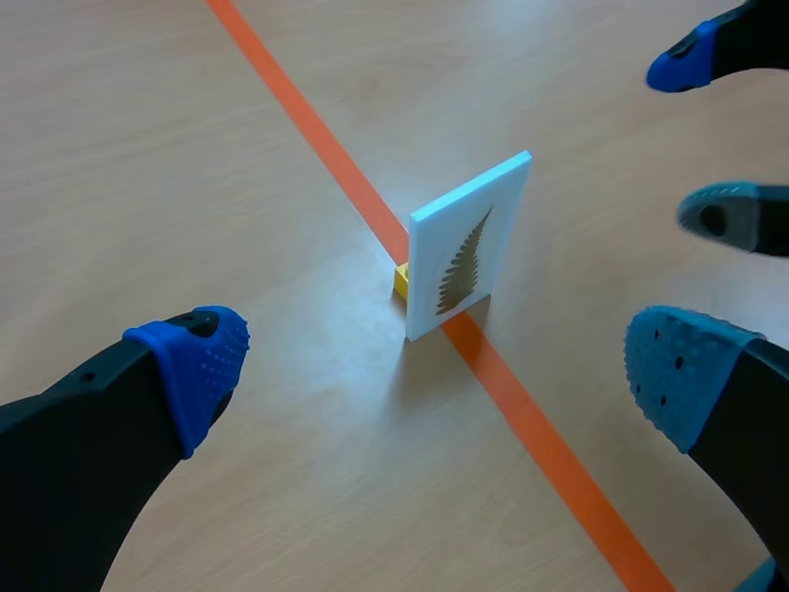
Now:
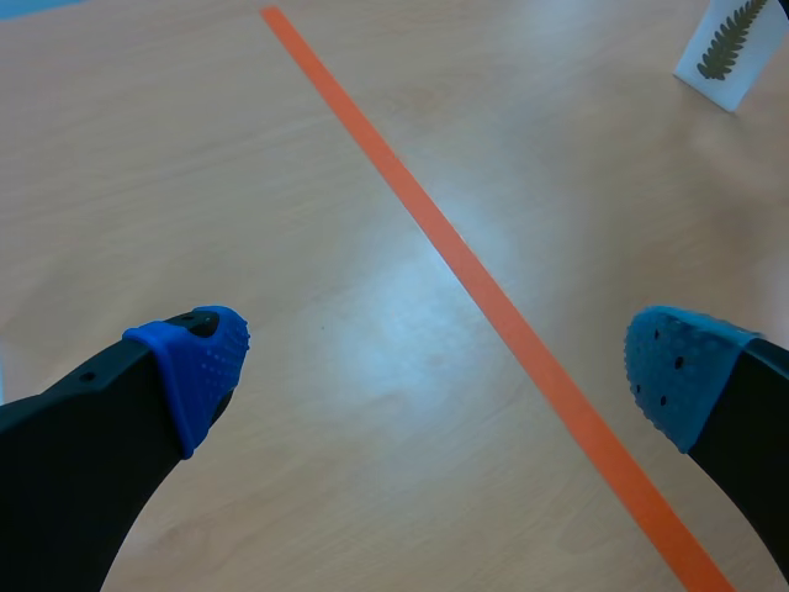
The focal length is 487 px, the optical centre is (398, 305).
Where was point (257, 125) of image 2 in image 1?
[195, 111]
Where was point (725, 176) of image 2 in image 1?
[665, 172]
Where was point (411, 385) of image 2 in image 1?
[350, 380]
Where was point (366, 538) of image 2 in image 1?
[301, 538]
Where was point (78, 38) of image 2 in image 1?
out of view
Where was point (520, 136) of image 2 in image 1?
[467, 128]
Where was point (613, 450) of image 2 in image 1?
[552, 443]
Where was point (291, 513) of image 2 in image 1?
[222, 515]
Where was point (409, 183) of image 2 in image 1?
[354, 173]
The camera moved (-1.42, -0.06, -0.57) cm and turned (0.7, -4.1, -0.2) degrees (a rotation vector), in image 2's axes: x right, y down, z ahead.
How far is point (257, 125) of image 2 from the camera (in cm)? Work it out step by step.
Same point in image 1: (195, 111)
Lens distortion: small
Without the rotation = (195, 111) rotated by (-0.7, 4.1, 0.2) degrees = (236, 122)
Disparity in x = 236 - 257 = -21 px
Pixels from centre = 236 - 398 = -162 px
Depth = (focal length * move right - pixels from centre * move ahead) / disparity = (487 * (-1.42) - (-162) * (-0.57)) / (-21) = (-691.54 - 92.34) / (-21) = -783.88 / (-21) = 37.3 cm
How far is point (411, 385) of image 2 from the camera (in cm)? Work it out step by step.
Same point in image 1: (350, 380)
Lens distortion: small
Without the rotation = (350, 380) rotated by (-0.7, 4.1, 0.2) degrees = (385, 386)
Disparity in x = 385 - 411 = -26 px
Pixels from centre = 385 - 398 = -13 px
Depth = (focal length * move right - pixels from centre * move ahead) / disparity = (487 * (-1.42) - (-13) * (-0.57)) / (-26) = (-691.54 - 7.41) / (-26) = -698.95 / (-26) = 26.9 cm
